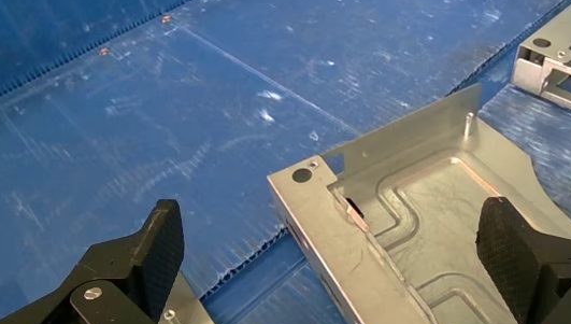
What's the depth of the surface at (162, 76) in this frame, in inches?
12.1 inches.

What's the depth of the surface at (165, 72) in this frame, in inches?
12.3 inches.

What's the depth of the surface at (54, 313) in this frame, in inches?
4.0 inches.

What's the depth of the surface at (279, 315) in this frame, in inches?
6.9 inches.

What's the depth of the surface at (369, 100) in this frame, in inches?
10.0 inches.

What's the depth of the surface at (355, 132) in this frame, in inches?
9.4 inches.

